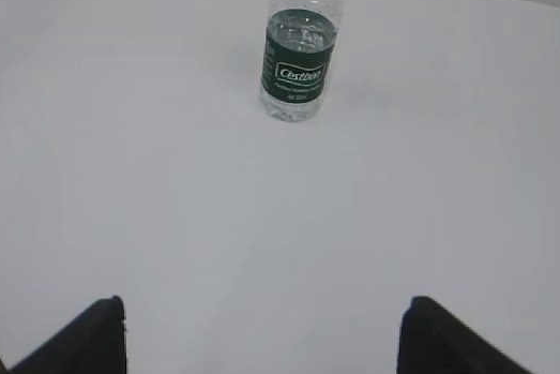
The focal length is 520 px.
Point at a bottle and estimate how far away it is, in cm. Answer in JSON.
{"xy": [300, 44], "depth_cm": 42.1}
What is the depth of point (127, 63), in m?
0.510
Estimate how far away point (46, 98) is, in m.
0.471
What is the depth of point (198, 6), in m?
0.576
